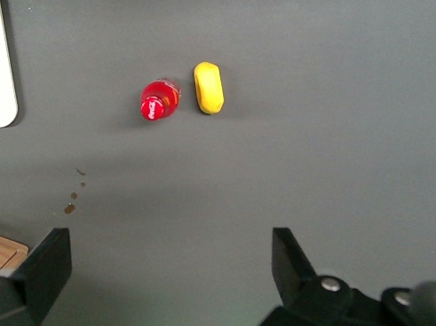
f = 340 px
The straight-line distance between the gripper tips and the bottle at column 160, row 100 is 260 millimeters.
